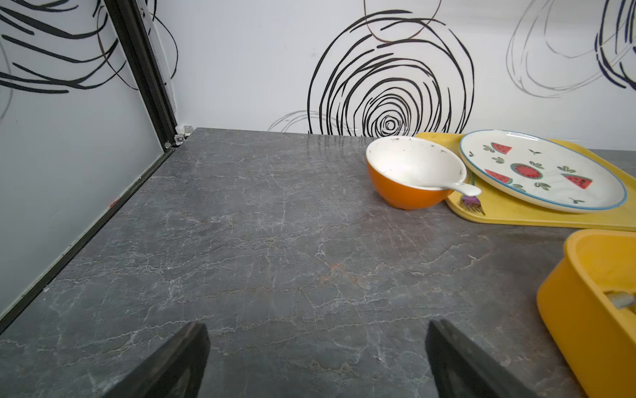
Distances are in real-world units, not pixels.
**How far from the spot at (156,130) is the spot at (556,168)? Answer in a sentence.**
The direct distance between the spot at (556,168) and the spot at (156,130) works out to 69.1cm.

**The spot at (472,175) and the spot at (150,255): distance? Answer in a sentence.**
The vector from the spot at (472,175) to the spot at (150,255) has a length of 43.7cm.

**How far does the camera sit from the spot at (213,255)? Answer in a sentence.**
The distance between the camera and the spot at (213,255) comes out to 24.4cm.

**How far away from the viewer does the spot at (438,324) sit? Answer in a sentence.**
The distance from the camera to the spot at (438,324) is 8.8cm.

